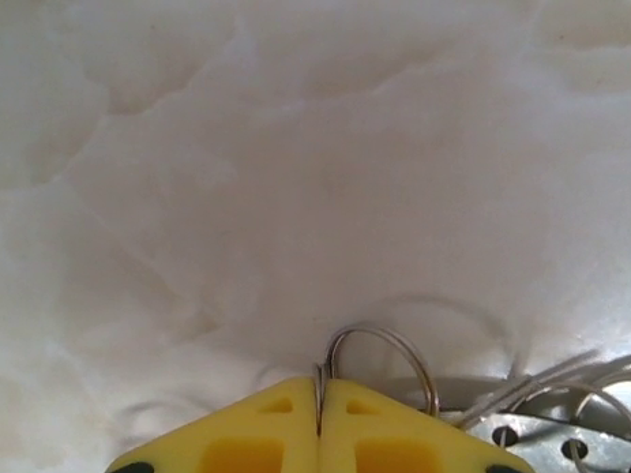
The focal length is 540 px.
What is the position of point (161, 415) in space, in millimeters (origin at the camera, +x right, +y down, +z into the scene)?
(-33, 38, 115)

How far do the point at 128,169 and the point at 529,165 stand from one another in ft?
0.23

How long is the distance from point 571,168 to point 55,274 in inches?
3.88

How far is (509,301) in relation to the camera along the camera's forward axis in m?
0.09

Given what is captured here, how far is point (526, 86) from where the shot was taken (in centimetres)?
8.0

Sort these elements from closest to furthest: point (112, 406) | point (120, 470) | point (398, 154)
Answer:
point (120, 470) < point (398, 154) < point (112, 406)

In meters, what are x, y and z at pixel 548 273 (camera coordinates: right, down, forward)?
(0.038, 0.006, 0.088)

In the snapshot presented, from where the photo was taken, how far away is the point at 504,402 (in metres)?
0.10

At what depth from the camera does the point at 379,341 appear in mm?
98

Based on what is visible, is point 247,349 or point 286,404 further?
point 247,349

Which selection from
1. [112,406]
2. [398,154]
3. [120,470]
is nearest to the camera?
[120,470]

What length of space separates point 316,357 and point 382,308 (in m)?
0.02

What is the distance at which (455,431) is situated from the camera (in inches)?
2.91

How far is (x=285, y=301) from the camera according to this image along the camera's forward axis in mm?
100

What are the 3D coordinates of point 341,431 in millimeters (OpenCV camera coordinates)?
(4, 26, 74)

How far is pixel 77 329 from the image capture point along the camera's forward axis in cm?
11.3

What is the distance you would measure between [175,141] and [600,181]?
0.07 meters

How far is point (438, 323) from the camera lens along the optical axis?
0.311 ft

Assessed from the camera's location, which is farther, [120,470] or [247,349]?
[247,349]

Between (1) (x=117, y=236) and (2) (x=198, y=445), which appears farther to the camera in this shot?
(1) (x=117, y=236)

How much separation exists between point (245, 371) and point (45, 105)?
6.3 cm

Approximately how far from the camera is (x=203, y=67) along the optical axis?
0.293ft

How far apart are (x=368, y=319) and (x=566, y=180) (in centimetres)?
4.1
